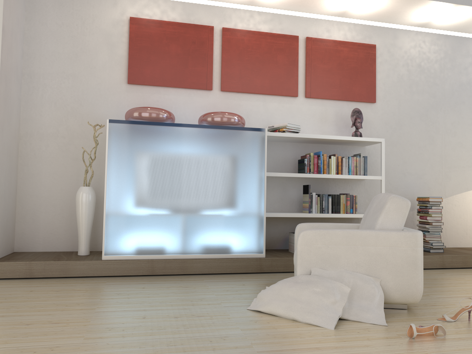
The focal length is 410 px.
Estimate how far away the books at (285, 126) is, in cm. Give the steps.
Endpoints: (268, 126), (300, 125)
Physical size ≈ 38.6 cm
Size in the image = sqrt((300 - 268)^2 + (126 - 125)^2) = 32 px
Depth = focal length * physical size / size in the image = 410 * 38.6 / 32 = 494.6 cm
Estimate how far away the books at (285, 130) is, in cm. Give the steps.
Endpoints: (268, 130), (300, 131)
Physical size ≈ 38.6 cm
Size in the image = sqrt((300 - 268)^2 + (131 - 130)^2) = 32 px
Depth = focal length * physical size / size in the image = 410 * 38.6 / 32 = 494.6 cm
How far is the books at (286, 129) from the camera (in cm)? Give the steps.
Endpoints: (268, 128), (300, 129)
Physical size ≈ 39.2 cm
Size in the image = sqrt((300 - 268)^2 + (129 - 128)^2) = 32 px
Depth = focal length * physical size / size in the image = 410 * 39.2 / 32 = 502.3 cm
